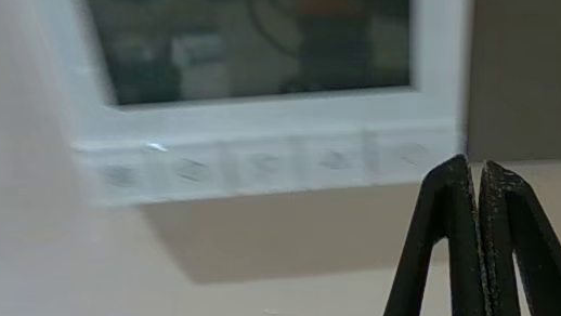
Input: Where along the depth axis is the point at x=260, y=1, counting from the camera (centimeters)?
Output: about 15 cm
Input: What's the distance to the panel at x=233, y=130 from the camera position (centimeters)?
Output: about 16 cm
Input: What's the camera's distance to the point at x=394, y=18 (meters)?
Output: about 0.15 m
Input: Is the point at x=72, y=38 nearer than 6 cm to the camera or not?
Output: nope
